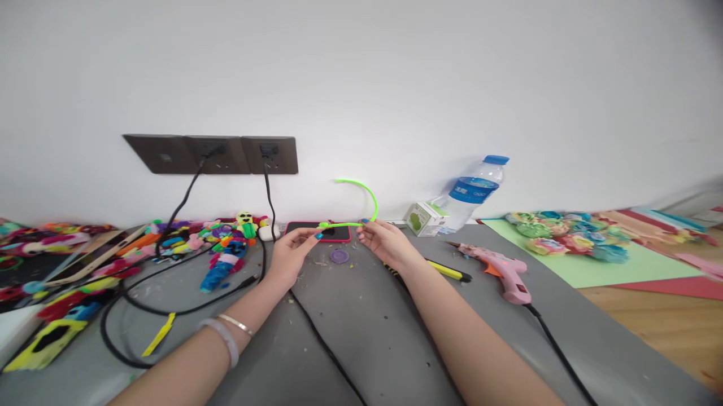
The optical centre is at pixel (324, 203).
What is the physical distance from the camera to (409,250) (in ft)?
0.88

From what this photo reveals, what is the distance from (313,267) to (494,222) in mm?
485

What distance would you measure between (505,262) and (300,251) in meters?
0.37

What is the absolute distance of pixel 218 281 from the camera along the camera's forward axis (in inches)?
11.53

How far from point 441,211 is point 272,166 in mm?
356

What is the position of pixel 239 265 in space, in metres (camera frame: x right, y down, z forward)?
(-0.158, 0.153, 0.329)

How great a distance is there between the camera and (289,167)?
31.5cm

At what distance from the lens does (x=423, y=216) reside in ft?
1.23

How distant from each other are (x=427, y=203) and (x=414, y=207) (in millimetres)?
30

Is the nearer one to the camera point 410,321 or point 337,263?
point 410,321

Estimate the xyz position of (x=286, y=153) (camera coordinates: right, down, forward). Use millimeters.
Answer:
(-63, -113, 298)

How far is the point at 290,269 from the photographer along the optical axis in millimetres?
267

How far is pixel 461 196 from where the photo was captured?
0.34 metres

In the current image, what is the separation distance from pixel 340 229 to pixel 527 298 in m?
0.33

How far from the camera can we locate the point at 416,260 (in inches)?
10.07

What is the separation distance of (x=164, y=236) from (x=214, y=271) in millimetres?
184

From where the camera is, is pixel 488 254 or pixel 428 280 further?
pixel 488 254

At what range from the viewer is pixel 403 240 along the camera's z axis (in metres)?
0.28

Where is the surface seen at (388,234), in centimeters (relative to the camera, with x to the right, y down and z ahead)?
(10.6, 6.5, 28.6)

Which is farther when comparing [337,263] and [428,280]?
[337,263]

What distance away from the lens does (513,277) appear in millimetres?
290
